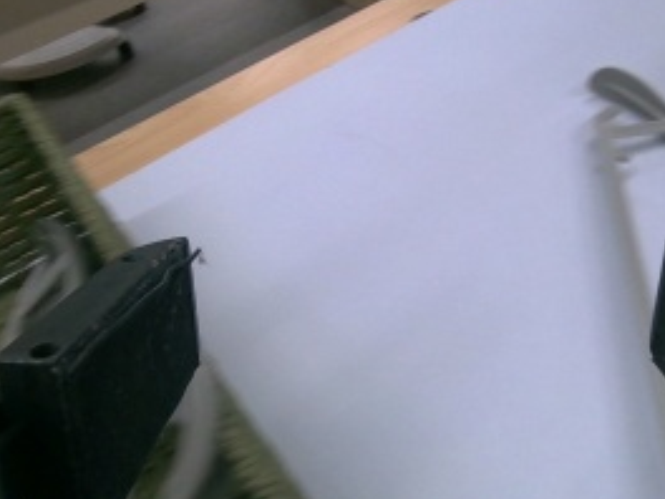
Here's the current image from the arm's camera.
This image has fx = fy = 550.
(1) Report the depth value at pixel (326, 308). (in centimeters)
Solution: Approximately 33.7 centimeters
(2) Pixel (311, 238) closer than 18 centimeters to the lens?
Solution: No
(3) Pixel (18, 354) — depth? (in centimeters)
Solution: Approximately 6.4 centimeters
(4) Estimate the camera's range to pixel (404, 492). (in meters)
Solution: Approximately 0.261 meters
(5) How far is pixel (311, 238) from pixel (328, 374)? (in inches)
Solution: Approximately 4.1 inches
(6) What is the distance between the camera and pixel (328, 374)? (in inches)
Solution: Approximately 12.1 inches
